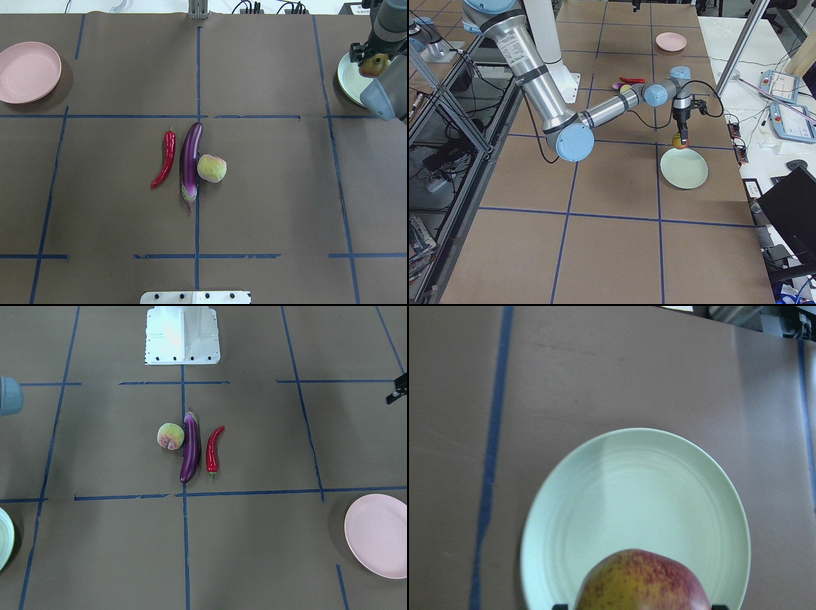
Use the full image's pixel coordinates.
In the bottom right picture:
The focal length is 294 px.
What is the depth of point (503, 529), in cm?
26.2
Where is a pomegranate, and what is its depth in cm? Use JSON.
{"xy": [640, 581], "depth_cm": 14.2}
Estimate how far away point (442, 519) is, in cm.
24.8
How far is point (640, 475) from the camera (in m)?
0.304
